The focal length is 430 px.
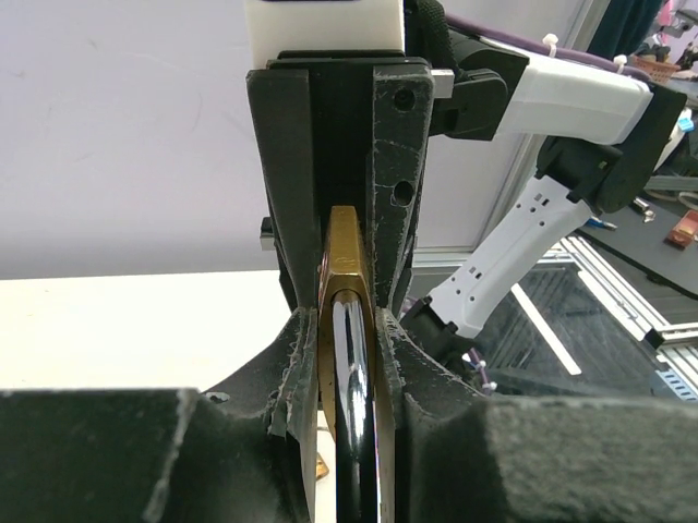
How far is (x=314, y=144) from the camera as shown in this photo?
157mm

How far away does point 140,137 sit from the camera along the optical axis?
589 mm

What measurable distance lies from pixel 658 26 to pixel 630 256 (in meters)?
1.915

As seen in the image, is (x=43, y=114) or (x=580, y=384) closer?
(x=43, y=114)

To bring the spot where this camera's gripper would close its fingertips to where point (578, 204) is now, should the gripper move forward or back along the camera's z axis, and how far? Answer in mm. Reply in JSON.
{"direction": "forward", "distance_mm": 262}

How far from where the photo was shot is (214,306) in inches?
25.82

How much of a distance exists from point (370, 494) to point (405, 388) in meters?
0.024

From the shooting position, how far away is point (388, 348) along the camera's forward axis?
10.3cm

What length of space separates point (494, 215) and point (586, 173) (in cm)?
42.3

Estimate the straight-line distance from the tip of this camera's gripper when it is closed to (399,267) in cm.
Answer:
3.1

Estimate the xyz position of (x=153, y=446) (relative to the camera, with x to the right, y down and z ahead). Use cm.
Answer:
(-1.5, 1.4, 3.2)

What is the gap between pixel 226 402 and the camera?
69 mm

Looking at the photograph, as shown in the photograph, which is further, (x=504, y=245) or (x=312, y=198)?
(x=504, y=245)

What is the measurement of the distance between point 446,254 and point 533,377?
0.986ft

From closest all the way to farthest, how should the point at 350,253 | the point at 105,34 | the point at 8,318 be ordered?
the point at 350,253 → the point at 105,34 → the point at 8,318

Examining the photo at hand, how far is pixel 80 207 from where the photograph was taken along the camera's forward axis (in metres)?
0.636

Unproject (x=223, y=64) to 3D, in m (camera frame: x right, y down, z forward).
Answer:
(-0.165, -0.262, 0.553)

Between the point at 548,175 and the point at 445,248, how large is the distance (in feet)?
1.438

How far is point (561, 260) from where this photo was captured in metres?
0.902

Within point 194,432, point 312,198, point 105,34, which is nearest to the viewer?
point 194,432

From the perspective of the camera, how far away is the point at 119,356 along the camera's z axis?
0.564 meters

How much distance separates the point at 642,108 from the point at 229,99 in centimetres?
47.8

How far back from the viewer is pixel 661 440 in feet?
0.104

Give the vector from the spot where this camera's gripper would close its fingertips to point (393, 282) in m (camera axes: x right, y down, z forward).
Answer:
(0.017, -0.012, 0.015)

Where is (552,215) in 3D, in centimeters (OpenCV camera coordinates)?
(20.3, -5.1, 42.6)

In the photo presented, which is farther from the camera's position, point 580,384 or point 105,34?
point 580,384

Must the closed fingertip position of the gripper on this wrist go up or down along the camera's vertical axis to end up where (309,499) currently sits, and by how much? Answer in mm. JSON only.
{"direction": "down", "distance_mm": 33}
